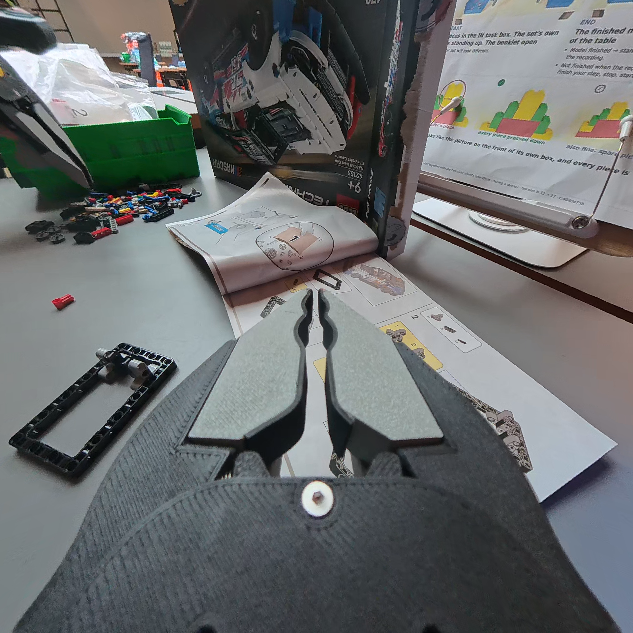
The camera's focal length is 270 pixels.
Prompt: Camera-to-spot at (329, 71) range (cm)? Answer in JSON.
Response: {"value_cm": 28.9}

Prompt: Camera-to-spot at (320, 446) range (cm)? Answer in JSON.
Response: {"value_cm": 16.8}

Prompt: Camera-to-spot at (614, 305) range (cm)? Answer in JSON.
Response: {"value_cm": 27.3}

